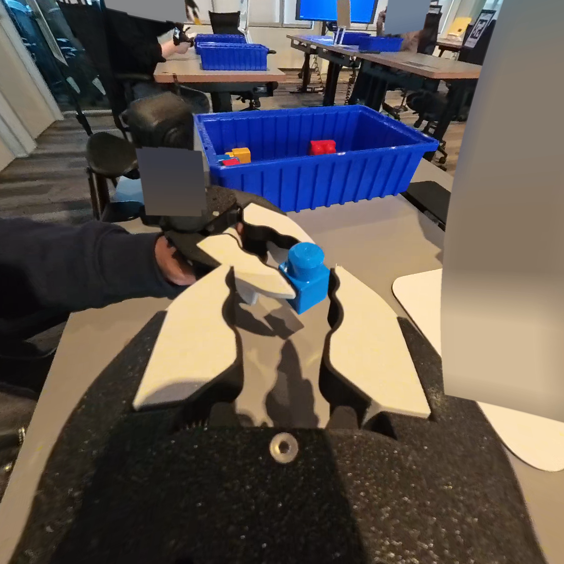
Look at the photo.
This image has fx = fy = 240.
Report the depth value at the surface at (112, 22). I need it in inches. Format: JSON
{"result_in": 53.5}

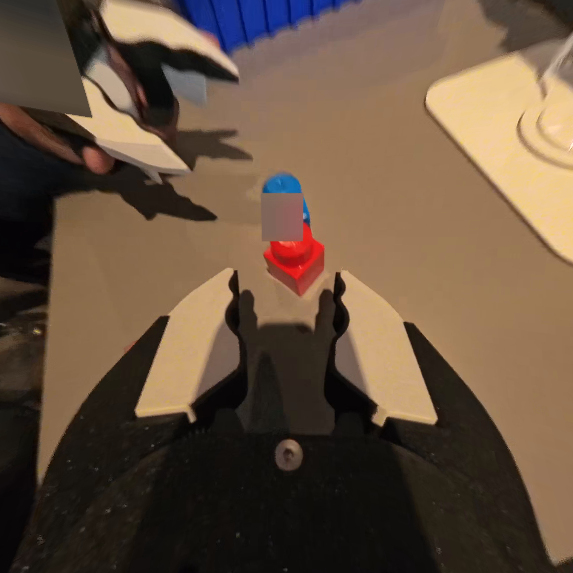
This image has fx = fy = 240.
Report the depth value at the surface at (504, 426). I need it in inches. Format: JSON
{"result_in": 5.8}

